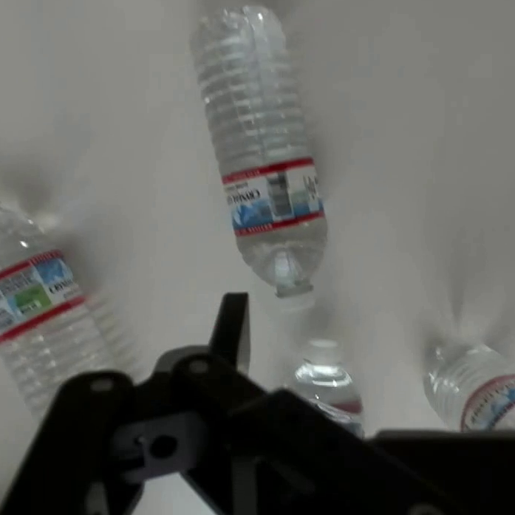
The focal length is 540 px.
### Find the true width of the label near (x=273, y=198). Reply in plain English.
40 millimetres or so.

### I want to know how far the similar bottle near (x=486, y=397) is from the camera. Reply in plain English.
Its depth is about 303 millimetres.

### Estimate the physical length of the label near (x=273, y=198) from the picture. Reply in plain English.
It measures roughly 59 millimetres.

